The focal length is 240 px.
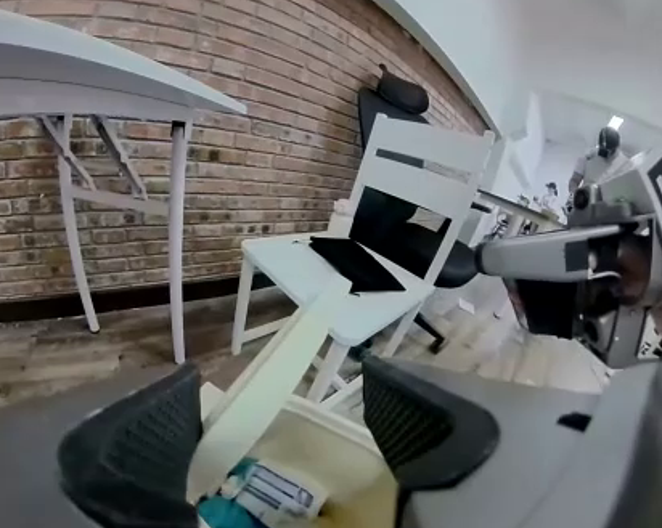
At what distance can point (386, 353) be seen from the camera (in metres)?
0.821

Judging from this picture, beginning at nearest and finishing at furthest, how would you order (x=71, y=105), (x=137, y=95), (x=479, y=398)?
(x=479, y=398), (x=71, y=105), (x=137, y=95)

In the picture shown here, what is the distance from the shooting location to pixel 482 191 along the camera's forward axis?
193.7 centimetres

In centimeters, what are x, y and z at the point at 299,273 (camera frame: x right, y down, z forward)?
(-6.7, 2.2, 52.8)

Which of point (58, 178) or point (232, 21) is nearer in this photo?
point (58, 178)

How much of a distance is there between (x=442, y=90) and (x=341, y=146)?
1021mm

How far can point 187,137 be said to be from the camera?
0.369 metres

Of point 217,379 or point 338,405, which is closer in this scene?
point 217,379

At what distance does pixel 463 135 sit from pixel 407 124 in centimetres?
16.8

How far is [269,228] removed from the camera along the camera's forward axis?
3.336 feet

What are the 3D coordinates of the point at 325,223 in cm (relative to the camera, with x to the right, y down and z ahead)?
(-2.6, -20.6, 124.3)

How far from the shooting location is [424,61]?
1150 mm

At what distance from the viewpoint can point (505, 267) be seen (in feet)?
0.511

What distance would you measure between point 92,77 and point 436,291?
183.8 cm

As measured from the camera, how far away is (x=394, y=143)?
688mm

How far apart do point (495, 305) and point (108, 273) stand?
2336 mm

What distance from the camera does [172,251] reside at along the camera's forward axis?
463 mm
